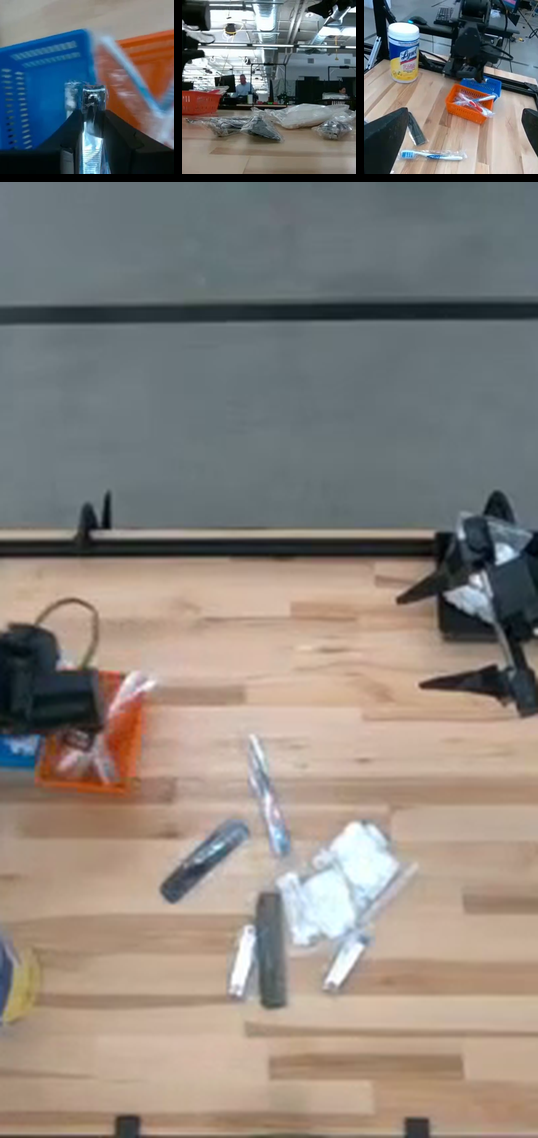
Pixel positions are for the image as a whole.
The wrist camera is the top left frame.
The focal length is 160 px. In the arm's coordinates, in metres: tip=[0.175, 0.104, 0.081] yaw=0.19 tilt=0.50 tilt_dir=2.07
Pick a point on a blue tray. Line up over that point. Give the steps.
Blue tray: at (38, 87)
Spot straight below the gripper: (94, 115)
Offset right in the picture: about -0.084 m
Offset up in the picture: about 0.034 m
Picture right, in the arm's axes = (cos(yaw), sin(yaw)) = (cos(0.19), sin(0.19)) = (0.982, 0.189)
Picture up, in the arm's axes = (-sin(yaw), cos(yaw)) = (-0.189, 0.982)
Move = offset right * picture right + offset up * picture up = -0.084 * (0.982, 0.189) + 0.034 * (-0.189, 0.982) = (-0.089, 0.018) m
Target = tip + move = (0.175, 0.104) + (-0.089, 0.018) = (0.086, 0.122) m
Distance to move = sqrt((-0.089)^2 + 0.018^2) = 0.091 m
Lined up to begin with (within 0.02 m)? 0.091 >= 0.02, so no
